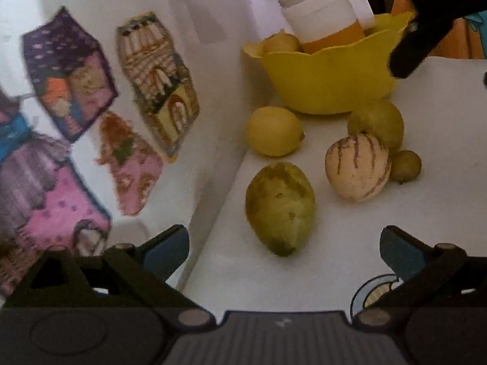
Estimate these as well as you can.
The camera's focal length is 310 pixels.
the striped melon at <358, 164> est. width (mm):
49
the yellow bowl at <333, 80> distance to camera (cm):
32.0
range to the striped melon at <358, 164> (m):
0.218
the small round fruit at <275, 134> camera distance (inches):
12.1
